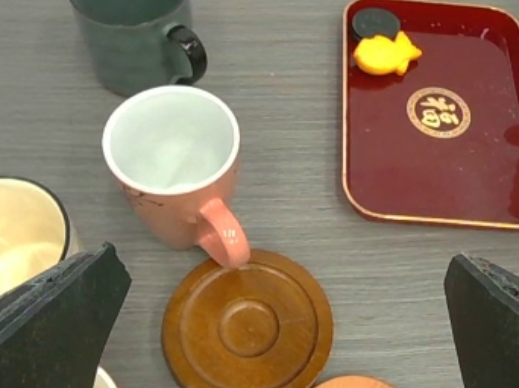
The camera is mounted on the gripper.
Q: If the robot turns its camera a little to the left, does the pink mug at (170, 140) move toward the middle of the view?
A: Yes.
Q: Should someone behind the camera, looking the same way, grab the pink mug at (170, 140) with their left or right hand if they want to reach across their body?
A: Right.
